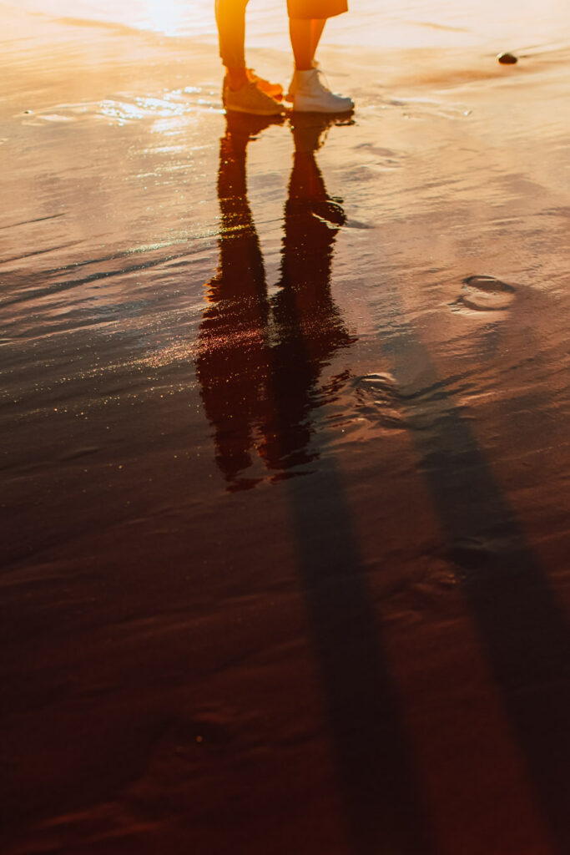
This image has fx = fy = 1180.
The real width of the white sneaker seen at x=250, y=101 is roughly 0.12 meters.
Looking through the camera, the white sneaker seen at x=250, y=101 is about 4.69 meters away.
